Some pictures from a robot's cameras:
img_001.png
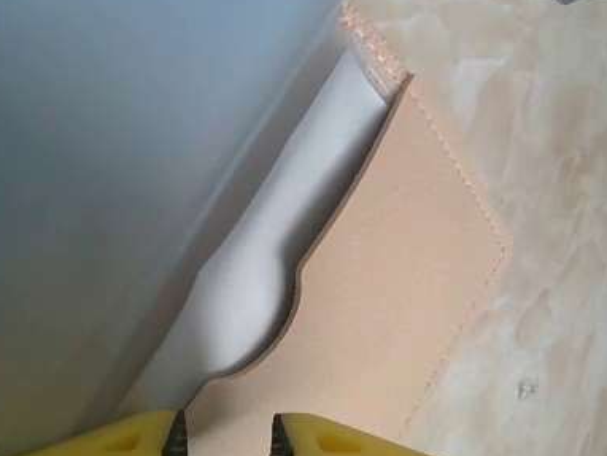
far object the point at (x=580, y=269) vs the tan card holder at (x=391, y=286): the point at (x=580, y=269)
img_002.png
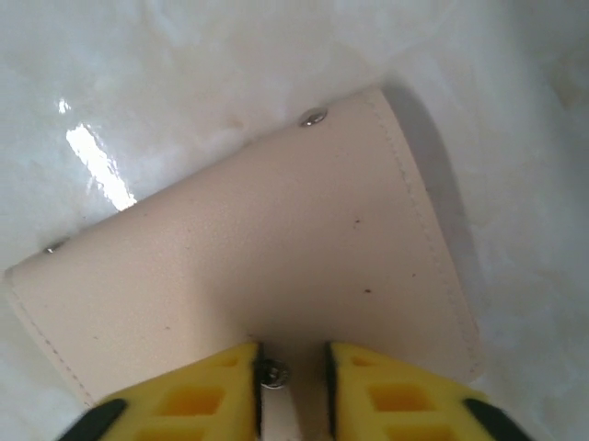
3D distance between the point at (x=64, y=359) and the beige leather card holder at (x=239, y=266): 58 millimeters
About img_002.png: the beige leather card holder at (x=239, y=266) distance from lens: 86 millimeters
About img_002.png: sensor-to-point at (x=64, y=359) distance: 98 millimeters
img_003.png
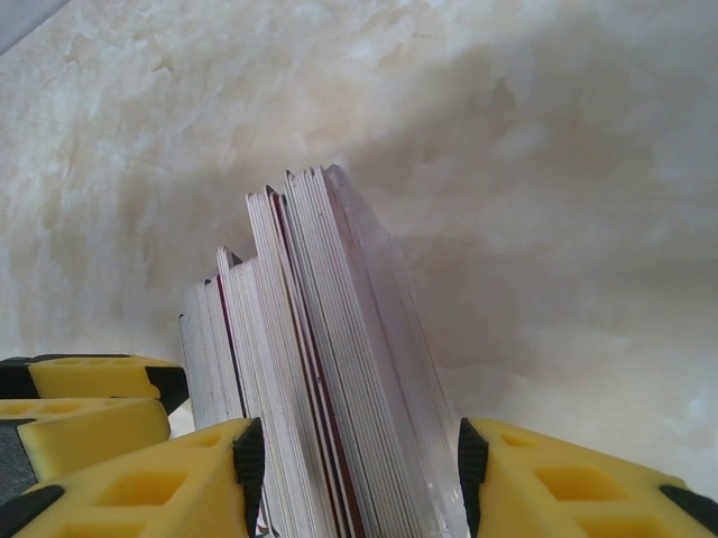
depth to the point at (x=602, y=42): 145 millimeters
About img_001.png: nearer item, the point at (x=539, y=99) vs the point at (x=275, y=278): the point at (x=275, y=278)
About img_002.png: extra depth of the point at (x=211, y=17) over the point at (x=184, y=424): 27 millimeters
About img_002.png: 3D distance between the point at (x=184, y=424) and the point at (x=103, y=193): 65 millimeters
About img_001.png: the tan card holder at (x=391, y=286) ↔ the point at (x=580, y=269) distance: 108 millimeters
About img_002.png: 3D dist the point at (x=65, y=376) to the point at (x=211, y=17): 102 millimeters
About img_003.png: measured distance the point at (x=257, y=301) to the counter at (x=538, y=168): 105 millimeters
